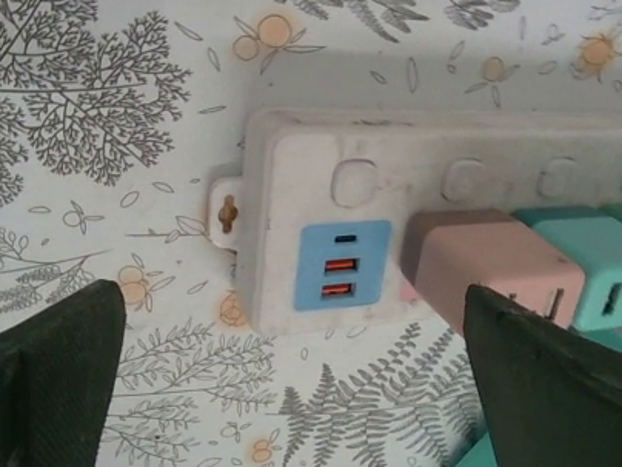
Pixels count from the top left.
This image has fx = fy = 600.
The depth of the point at (342,350) is 10.7 inches.
The point at (176,335) is at a depth of 9.4 inches.
As the crow flies, the point at (248,54) to the point at (342,350) is 5.4 inches.
The point at (282,324) lies at roughly 8.5 inches from the camera.
Between the point at (240,321) and the point at (248,54), the lens is nearest to the point at (248,54).
The point at (231,350) sits 9.9 inches from the camera.
